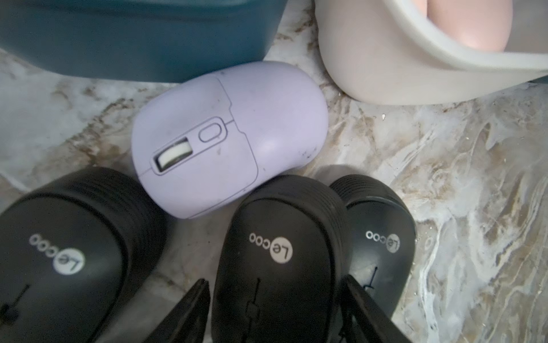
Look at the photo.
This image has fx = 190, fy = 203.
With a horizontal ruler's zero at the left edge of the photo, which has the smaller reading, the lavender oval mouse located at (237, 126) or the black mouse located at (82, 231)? The black mouse
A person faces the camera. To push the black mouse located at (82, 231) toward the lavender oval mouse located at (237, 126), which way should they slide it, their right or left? Left
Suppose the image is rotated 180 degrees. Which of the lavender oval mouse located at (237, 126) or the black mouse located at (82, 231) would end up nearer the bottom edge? The lavender oval mouse
